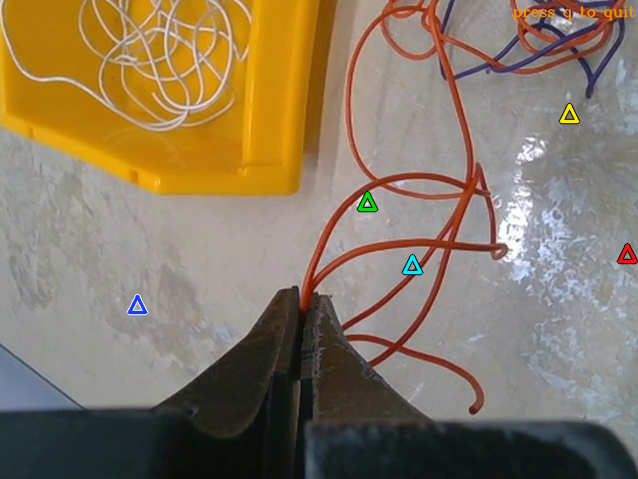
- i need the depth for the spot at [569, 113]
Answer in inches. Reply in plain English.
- The spot at [569, 113] has a depth from the camera of 8.2 inches.
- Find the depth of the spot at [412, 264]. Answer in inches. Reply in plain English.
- The depth of the spot at [412, 264] is 10.5 inches.
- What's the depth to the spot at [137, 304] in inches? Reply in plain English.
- The distance between the camera and the spot at [137, 304] comes out to 16.3 inches.
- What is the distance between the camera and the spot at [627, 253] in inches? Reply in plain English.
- Along the camera's viewing axis, the spot at [627, 253] is 8.2 inches out.
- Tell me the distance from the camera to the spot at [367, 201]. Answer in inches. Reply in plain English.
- Looking through the camera, the spot at [367, 201] is about 10.7 inches away.
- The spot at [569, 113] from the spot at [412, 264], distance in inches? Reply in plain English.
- Between the spot at [569, 113] and the spot at [412, 264], the distance is 4.0 inches.
